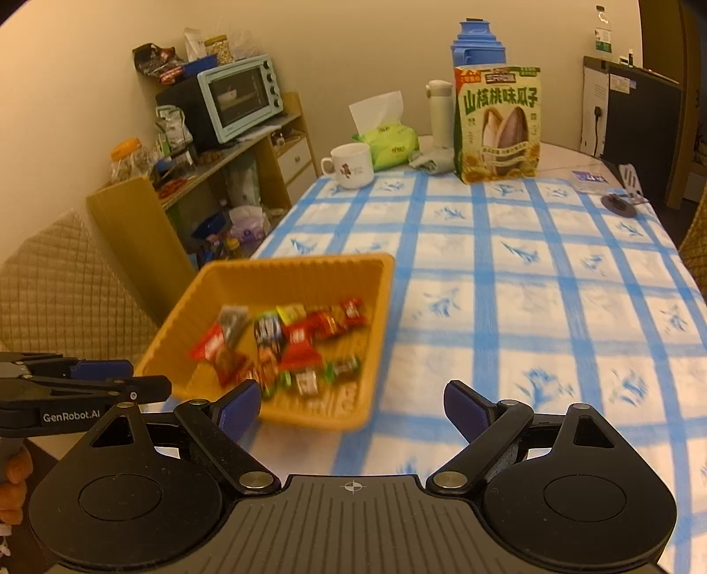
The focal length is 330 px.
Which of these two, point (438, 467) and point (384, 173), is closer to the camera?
point (438, 467)

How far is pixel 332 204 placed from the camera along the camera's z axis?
25.19 inches

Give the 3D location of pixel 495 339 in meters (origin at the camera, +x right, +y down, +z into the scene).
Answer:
(0.158, 0.038, 0.343)

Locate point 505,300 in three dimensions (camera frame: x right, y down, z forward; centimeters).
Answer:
(18.9, -0.7, 38.0)

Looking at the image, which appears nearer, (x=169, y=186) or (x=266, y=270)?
(x=266, y=270)

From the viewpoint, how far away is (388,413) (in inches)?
12.07

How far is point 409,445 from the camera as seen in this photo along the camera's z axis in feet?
0.912

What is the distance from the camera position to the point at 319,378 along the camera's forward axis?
0.347 m

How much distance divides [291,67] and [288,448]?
145.9 cm

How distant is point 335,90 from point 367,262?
1196 millimetres

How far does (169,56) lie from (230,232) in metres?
0.819

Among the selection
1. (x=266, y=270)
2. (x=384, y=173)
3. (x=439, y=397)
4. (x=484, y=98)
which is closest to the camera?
(x=439, y=397)

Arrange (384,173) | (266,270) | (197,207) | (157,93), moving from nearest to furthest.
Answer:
(266,270), (384,173), (157,93), (197,207)

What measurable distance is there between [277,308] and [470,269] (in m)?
0.262

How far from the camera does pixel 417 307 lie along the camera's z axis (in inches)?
15.69

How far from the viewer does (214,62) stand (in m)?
0.865

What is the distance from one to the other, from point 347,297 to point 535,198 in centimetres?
42.8

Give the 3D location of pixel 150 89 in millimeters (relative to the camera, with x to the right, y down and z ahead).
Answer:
(-798, -848, 905)

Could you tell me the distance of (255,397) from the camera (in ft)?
0.389

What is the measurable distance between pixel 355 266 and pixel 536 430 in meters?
0.319

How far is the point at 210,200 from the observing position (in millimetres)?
1341

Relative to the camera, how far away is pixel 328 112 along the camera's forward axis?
1284 millimetres
